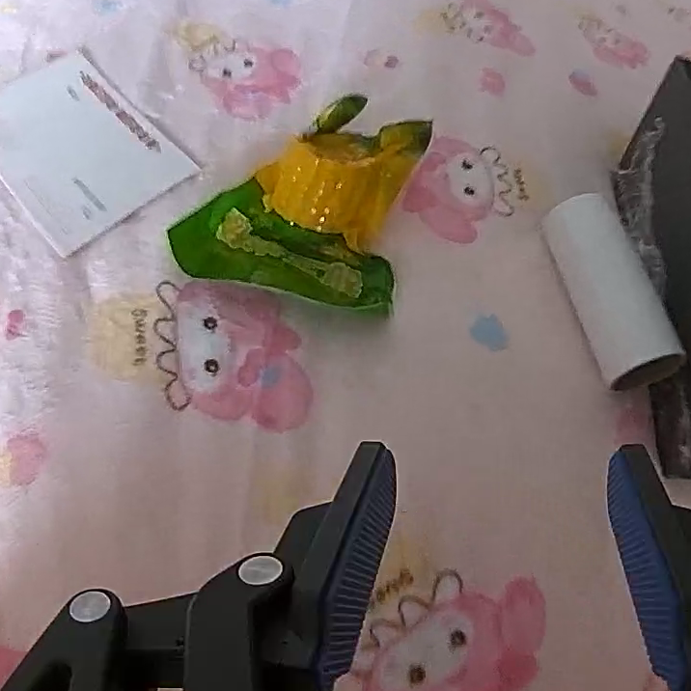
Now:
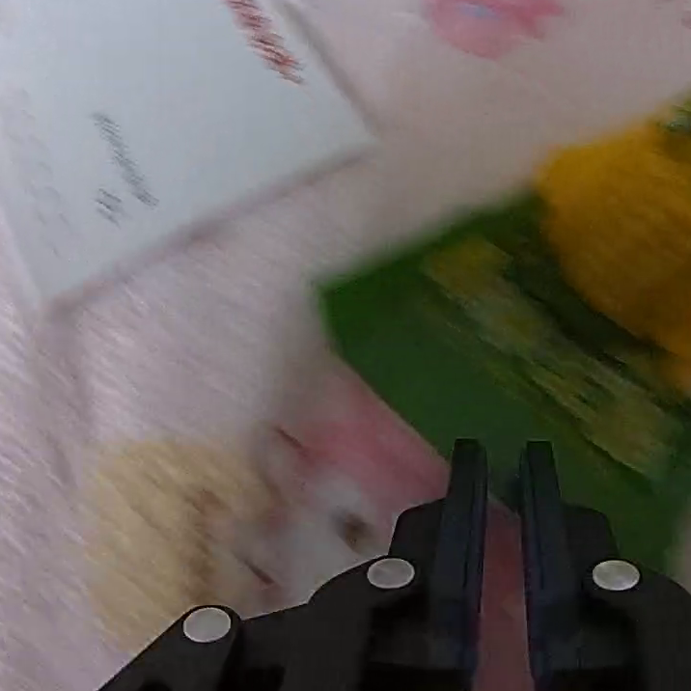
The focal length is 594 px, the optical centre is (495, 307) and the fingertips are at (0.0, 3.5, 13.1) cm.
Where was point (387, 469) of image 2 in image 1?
[219, 295]
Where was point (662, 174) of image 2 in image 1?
[307, 157]
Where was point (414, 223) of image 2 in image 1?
[204, 202]
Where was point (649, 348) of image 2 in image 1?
[339, 239]
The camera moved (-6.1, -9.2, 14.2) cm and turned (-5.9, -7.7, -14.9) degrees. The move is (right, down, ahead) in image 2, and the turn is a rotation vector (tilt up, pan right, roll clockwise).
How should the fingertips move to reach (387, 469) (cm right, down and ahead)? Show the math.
In image 1: (219, 295)
Lens distortion: large, but it has little effect on this depth
With the camera's turn undone = (219, 295) rotated by (5.9, 7.7, 14.9) degrees = (327, 178)
Shift in y = 178 - 469 = -291 px
Pixels from centre = 178 - 307 = -129 px
Depth = (focal length * move down - pixels from centre * move ahead) / shift = (594 * (-9.2) - (-129) * 14.2) / (-291) = (-5464.8 - (-1831.8)) / (-291) = -3633 / (-291) = 12.5 cm
Right of the camera ~ -2.4 cm
Down from the camera ~ 3.5 cm
From the fingertips = (right, down, depth) - fingertips = (-2.4, 3.5, 12.5) - (0.0, 3.5, 13.1) = (-2.4, 0.0, -0.6) cm
If I closed now, would that point be between the fingertips? maybe
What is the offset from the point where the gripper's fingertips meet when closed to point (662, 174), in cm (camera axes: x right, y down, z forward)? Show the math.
In image 1: (307, 157)
Lens distortion: too large to triangulate
Depth by eye ~ 13.2 cm
Right of the camera ~ 3.9 cm
Down from the camera ~ -3.1 cm
From the fingertips = (right, down, depth) - fingertips = (3.9, -3.1, 13.2) - (0.0, 3.5, 13.1) = (3.9, -6.6, 0.1) cm
If I closed now, would that point be between the fingertips? no
